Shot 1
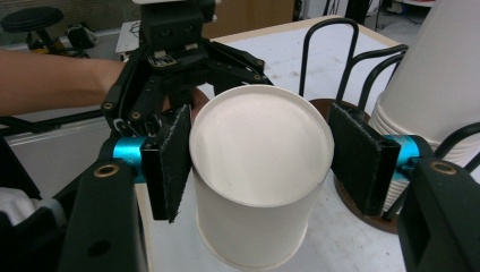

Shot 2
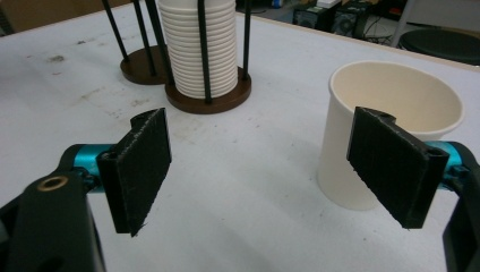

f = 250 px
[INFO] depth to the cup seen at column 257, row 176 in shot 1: 87 mm
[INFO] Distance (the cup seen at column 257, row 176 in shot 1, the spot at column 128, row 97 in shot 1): 130 mm
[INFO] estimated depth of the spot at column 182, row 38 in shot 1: 193 mm
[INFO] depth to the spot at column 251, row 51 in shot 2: 398 mm
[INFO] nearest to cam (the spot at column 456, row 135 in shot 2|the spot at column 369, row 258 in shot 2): The spot at column 369, row 258 in shot 2
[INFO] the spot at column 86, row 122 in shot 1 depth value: 1298 mm
